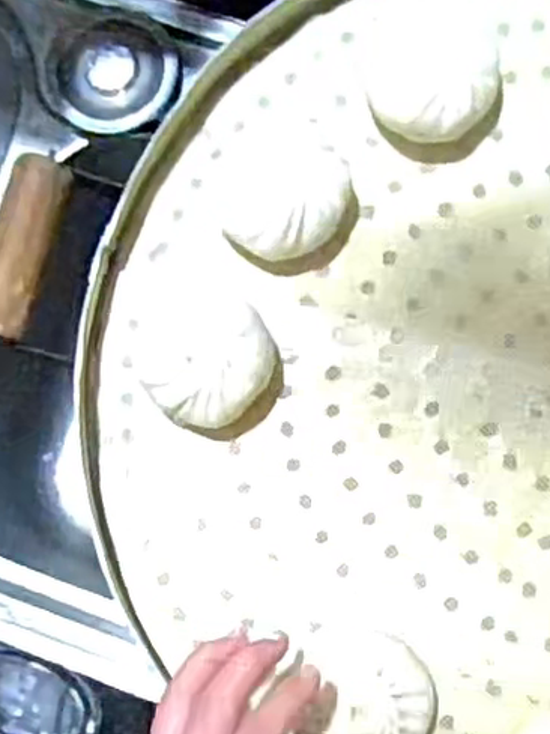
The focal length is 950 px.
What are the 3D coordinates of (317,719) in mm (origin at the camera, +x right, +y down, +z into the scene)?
(20, 164, 429)

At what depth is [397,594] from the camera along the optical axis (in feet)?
1.545

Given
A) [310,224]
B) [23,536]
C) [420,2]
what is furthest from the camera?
[23,536]

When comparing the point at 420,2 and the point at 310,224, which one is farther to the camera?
the point at 420,2

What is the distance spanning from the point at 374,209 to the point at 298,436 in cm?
12.9

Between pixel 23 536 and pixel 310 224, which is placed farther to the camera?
pixel 23 536

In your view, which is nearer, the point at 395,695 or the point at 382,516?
the point at 395,695

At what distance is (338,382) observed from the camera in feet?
1.633

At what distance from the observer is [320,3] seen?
0.528m

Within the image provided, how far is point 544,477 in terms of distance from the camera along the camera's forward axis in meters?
0.478

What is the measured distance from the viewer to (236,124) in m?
0.520

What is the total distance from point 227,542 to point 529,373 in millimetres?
178

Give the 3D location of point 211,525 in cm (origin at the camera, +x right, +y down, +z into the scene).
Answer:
(-3.3, 8.2, 48.3)

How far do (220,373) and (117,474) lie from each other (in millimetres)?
89

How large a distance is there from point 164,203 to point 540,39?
0.218 meters

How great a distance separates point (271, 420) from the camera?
495mm

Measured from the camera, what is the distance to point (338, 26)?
0.531 meters

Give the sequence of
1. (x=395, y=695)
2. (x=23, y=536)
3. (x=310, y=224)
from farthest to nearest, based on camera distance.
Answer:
1. (x=23, y=536)
2. (x=310, y=224)
3. (x=395, y=695)

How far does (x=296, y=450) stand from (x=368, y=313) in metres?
0.082

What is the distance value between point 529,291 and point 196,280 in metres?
0.176

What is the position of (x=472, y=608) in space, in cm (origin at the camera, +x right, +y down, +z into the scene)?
(10.0, 12.2, 46.7)

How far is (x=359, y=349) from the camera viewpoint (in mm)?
500

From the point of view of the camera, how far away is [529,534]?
1.559 feet
